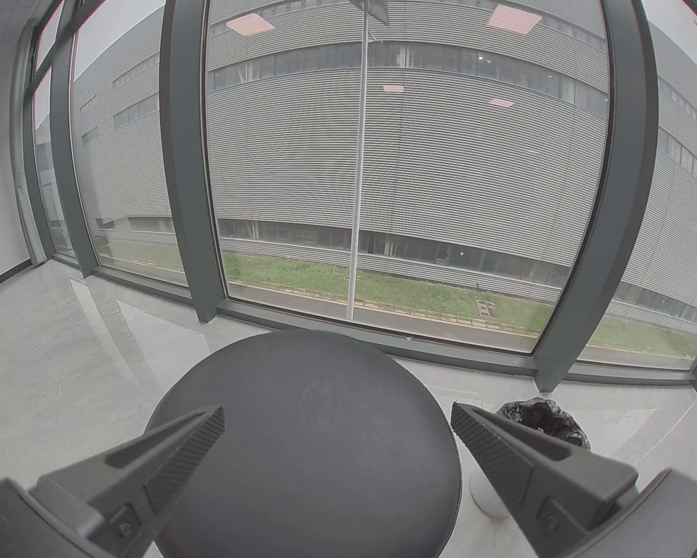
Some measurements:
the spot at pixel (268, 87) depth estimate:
65cm.
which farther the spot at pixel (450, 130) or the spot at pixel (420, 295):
The spot at pixel (420, 295).
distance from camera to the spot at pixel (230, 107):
70cm.
